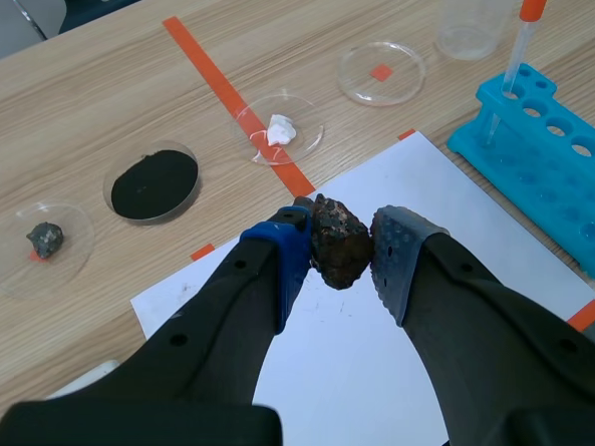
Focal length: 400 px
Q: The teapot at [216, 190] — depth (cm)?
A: I can't tell, because I don't see any teapot.
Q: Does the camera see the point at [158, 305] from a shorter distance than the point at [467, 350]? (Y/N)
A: N
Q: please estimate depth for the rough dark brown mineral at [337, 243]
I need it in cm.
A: The depth is 12.9 centimetres.
